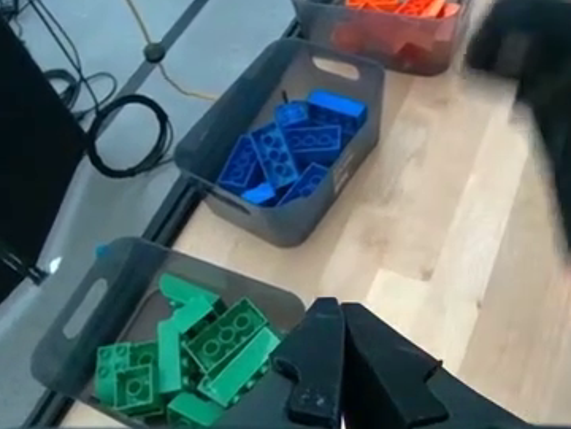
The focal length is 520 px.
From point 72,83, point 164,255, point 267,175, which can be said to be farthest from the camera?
point 72,83

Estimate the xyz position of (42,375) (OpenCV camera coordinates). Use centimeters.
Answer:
(-20.0, 13.3, 41.7)

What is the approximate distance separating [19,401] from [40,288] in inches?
13.77

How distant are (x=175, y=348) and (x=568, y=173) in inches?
12.64

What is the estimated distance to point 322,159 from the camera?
1.754 feet

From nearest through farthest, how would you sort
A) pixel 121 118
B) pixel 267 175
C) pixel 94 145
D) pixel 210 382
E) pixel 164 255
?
pixel 210 382, pixel 164 255, pixel 267 175, pixel 94 145, pixel 121 118

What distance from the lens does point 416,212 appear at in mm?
502

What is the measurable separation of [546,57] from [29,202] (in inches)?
65.68

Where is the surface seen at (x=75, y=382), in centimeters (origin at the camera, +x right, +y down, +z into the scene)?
(-18.5, 14.7, 44.5)

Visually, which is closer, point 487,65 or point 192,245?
point 487,65

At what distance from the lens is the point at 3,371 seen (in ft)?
4.763

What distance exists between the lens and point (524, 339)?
1.357 ft

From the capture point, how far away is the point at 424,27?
0.544 m

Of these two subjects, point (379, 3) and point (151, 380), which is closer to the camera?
point (151, 380)

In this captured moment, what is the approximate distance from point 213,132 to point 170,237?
0.382 feet

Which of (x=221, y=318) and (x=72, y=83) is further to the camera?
(x=72, y=83)

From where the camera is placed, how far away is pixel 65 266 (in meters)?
1.622

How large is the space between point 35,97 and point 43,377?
4.661 feet

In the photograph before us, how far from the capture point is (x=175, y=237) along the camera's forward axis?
54.1 centimetres

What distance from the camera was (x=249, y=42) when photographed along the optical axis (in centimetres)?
205.7

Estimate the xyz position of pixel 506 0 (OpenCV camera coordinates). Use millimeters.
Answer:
(87, -83, 203)

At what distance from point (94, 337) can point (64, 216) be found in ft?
4.609

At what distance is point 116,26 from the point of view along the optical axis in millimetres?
2304
